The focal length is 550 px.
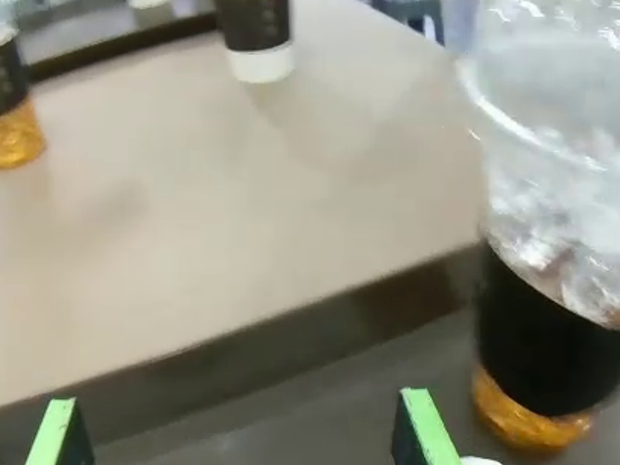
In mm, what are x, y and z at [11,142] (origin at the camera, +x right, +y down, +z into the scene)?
(-257, -79, 424)

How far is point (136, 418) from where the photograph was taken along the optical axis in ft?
0.764

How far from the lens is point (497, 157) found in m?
0.145

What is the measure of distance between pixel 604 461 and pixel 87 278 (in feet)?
0.984

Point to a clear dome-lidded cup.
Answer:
(591,224)

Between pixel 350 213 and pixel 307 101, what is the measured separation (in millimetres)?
163

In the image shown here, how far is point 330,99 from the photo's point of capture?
471 millimetres

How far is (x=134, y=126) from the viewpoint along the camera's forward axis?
18.37 inches

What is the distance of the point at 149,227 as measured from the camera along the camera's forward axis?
356mm

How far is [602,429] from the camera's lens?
0.213m

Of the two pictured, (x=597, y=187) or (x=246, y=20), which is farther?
(x=246, y=20)

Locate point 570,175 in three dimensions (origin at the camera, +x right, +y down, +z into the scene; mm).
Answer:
(62, -14, 120)

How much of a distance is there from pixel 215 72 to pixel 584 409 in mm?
472

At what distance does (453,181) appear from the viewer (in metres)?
0.367

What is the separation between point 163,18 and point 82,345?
0.555 metres

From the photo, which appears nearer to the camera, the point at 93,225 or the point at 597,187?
the point at 597,187

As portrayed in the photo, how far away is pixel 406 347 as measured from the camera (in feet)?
0.858

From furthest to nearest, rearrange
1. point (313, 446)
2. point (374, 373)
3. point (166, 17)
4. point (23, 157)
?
point (166, 17) > point (23, 157) > point (374, 373) > point (313, 446)
